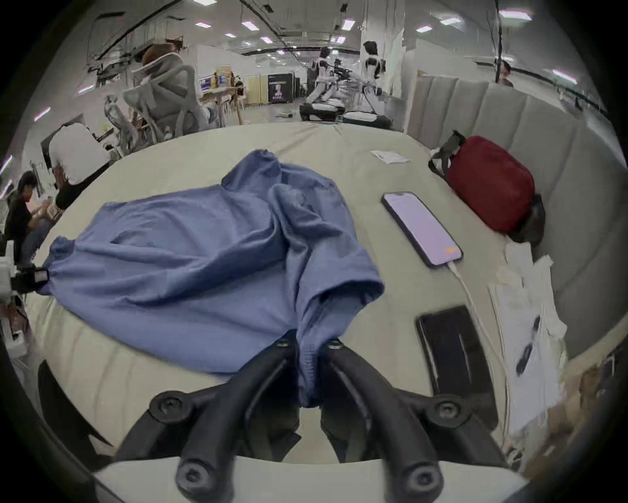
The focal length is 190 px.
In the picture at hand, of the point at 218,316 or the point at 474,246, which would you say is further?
the point at 474,246

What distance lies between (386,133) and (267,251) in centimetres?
84.4

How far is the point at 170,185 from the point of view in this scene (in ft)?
1.14

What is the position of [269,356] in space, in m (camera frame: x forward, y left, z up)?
(0.076, 0.021, -0.049)

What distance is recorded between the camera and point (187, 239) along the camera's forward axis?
209 millimetres

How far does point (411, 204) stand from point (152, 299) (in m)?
0.40

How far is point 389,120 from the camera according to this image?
213.5 cm

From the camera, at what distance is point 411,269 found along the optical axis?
216mm

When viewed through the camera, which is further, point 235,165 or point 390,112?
point 390,112

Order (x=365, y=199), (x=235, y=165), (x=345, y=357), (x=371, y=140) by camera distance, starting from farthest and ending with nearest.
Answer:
(x=371, y=140)
(x=235, y=165)
(x=365, y=199)
(x=345, y=357)

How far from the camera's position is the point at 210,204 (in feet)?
0.85

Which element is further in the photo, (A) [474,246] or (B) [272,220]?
(A) [474,246]

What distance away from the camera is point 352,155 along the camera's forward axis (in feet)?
1.51

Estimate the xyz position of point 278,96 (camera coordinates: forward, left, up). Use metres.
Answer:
(4.845, 1.217, 5.296)

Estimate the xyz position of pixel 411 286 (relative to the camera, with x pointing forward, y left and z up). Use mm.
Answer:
(199, -115, -41)

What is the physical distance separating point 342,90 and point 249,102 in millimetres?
4130

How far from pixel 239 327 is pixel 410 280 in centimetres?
19.5

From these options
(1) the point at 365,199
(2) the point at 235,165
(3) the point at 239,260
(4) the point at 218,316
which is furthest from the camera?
(2) the point at 235,165

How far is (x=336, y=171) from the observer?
1.242ft

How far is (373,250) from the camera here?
0.767ft

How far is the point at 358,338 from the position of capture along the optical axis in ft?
0.52

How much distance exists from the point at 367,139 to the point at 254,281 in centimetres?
65.2

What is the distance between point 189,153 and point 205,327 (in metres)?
0.66
